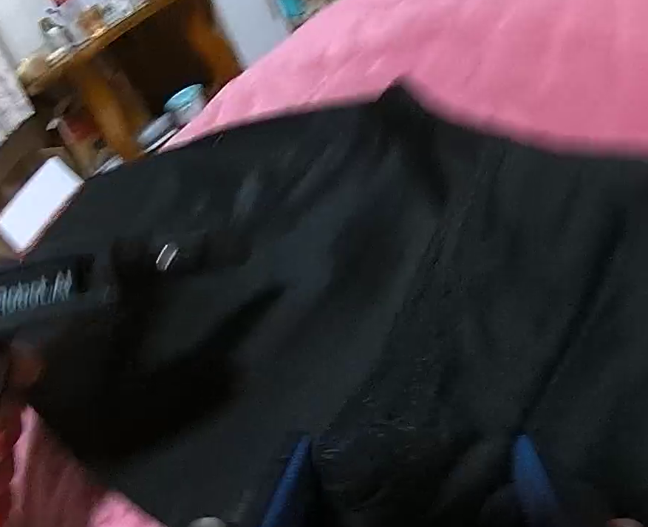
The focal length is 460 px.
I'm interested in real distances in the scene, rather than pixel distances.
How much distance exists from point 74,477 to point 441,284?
0.20m

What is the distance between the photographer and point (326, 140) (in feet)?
0.81

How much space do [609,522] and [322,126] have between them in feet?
0.79

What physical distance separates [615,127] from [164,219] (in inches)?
10.51

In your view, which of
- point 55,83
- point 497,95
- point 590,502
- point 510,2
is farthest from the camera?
point 55,83

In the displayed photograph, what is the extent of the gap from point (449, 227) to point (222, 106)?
0.33 metres

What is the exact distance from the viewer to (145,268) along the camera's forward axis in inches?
6.16

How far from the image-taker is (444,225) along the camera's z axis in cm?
17.9

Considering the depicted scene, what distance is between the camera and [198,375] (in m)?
0.18

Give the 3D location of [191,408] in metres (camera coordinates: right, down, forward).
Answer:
(-0.055, 0.056, 0.172)

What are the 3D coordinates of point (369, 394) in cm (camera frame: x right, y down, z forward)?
(1.5, 4.3, 14.5)

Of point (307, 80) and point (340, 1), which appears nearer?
point (307, 80)

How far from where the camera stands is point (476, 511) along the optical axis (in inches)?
4.10

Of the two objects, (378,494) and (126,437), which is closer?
(378,494)

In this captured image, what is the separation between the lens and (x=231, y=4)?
1382mm

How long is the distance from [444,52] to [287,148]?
0.526 feet

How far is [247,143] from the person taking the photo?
0.935 ft

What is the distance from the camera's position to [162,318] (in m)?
0.21

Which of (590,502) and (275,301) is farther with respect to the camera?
(275,301)

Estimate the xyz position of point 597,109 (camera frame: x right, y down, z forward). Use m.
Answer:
(0.151, -0.095, 0.217)

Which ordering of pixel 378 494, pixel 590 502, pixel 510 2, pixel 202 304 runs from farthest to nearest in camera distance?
pixel 510 2 > pixel 202 304 > pixel 378 494 > pixel 590 502

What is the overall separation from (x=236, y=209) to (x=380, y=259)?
0.10 metres

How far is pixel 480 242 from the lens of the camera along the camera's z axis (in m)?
0.17
